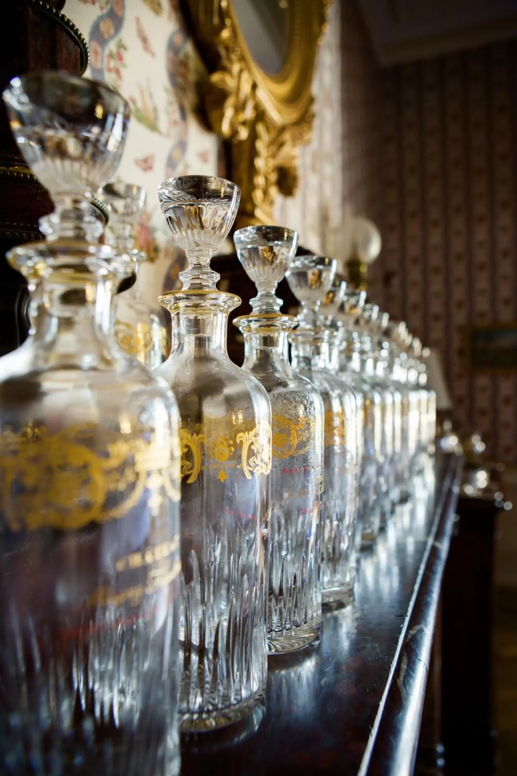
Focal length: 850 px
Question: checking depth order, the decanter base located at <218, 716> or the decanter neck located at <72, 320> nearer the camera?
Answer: The decanter neck.

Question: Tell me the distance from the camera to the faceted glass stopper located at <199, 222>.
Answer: 54.2 centimeters.

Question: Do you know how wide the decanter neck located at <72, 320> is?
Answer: 4.6 centimeters.

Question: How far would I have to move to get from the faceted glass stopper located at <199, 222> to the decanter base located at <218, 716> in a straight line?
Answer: 30.7 centimeters.

